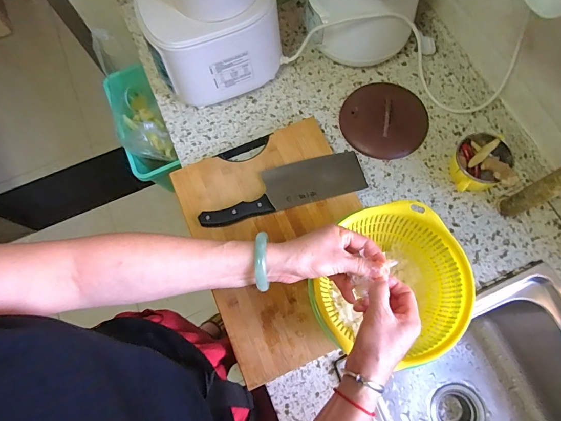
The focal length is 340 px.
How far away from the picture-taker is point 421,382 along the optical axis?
27.42 inches

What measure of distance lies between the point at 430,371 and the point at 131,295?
64.1 centimetres

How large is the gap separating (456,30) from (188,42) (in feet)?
1.651

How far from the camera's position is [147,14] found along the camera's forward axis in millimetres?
576

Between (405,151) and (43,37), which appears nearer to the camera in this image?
(405,151)

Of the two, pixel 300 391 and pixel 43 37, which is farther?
pixel 43 37

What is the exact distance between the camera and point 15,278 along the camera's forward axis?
10.94 inches

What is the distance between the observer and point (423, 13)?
719 mm

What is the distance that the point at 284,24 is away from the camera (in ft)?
2.544

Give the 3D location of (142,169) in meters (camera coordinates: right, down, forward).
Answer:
(-0.290, -0.085, 0.740)

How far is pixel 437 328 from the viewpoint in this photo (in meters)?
0.471

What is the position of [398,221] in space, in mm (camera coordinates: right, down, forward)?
(182, 17, 515)

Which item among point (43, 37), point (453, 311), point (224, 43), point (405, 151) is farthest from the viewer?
point (43, 37)

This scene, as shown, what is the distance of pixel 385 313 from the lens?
358 millimetres

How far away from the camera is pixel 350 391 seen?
0.334 m

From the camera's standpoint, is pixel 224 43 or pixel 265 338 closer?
pixel 265 338

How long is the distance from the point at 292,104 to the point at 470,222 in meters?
0.407

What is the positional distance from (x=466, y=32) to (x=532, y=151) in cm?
25.6

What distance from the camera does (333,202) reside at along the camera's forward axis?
1.975 ft

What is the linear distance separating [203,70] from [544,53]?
557mm

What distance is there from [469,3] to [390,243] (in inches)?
18.14

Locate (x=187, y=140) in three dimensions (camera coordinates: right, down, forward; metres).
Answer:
(-0.182, -0.137, 0.689)

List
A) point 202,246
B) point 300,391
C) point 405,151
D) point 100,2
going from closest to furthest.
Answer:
point 202,246, point 300,391, point 405,151, point 100,2
